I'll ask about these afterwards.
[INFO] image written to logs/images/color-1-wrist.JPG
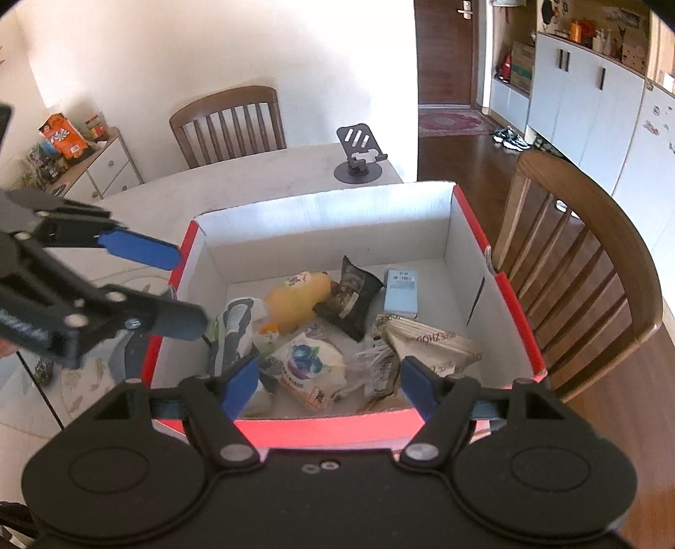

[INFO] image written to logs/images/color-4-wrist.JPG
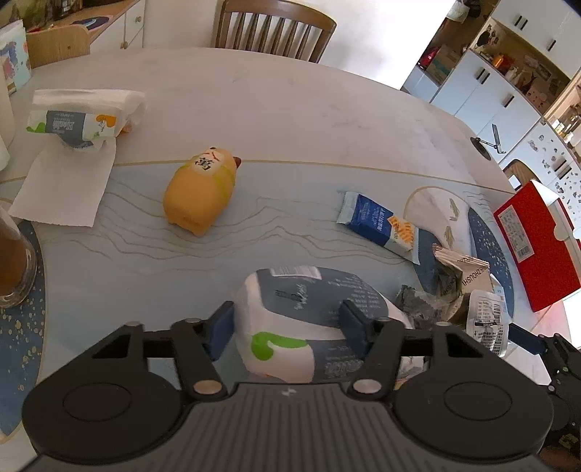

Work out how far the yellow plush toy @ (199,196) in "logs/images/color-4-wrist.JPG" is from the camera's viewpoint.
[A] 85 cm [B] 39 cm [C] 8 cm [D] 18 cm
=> D
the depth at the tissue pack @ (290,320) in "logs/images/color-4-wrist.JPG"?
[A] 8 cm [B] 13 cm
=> B
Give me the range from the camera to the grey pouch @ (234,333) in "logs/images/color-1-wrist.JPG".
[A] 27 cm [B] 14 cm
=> A
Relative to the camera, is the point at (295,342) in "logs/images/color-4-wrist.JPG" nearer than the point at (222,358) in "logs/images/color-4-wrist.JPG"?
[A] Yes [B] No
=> A
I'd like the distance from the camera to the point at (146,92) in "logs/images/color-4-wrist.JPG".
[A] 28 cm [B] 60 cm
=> A
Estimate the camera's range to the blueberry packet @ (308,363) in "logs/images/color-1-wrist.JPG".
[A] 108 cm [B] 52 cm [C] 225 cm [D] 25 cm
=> D
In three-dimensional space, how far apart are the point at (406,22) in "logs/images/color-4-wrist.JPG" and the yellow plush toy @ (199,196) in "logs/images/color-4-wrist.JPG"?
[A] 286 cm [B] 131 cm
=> B
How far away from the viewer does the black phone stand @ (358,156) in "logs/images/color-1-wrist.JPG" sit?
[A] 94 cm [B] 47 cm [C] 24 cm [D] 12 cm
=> B
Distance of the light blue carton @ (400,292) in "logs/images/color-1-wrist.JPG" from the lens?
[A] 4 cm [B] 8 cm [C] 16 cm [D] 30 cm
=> D
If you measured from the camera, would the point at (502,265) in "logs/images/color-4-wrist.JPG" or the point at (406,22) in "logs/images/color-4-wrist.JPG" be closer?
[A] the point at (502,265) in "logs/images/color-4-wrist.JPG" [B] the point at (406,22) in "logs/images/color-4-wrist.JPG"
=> A
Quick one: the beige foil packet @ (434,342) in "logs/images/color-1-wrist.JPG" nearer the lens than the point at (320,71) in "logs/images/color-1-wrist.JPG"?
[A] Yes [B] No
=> A
